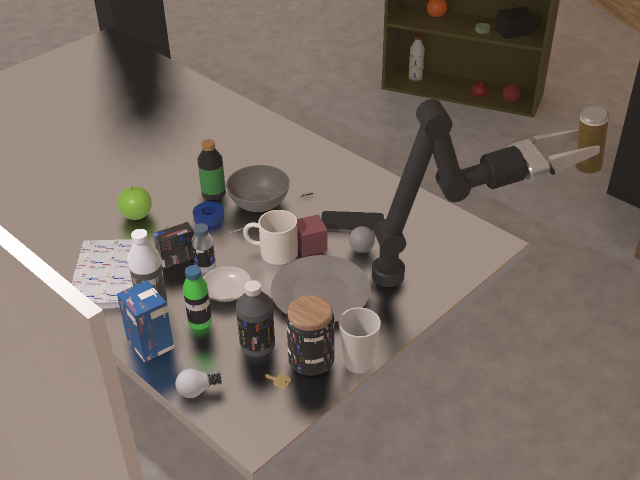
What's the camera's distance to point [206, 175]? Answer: 1.98 metres
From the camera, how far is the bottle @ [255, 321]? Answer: 1.58 metres
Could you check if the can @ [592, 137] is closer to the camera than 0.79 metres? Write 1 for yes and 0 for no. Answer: 0
